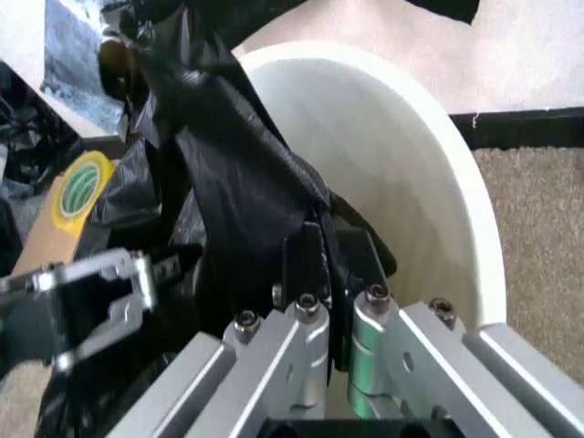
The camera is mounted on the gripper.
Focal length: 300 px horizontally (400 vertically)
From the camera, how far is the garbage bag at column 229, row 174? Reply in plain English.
From where the picture was taken, the garbage bag at column 229, row 174 is about 13.2 cm away.
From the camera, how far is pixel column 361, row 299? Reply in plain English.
From where the picture was taken, pixel column 361, row 299 is about 9.2 cm away.
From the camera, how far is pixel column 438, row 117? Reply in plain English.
From where the picture was taken, pixel column 438, row 117 is about 16.4 cm away.
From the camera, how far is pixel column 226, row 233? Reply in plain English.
From where the picture was taken, pixel column 226, row 233 is about 13.5 cm away.
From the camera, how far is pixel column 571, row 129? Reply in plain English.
From where the picture was taken, pixel column 571, row 129 is about 38.0 cm away.
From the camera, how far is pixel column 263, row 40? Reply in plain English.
From where the picture was taken, pixel column 263, row 40 is about 39.6 cm away.
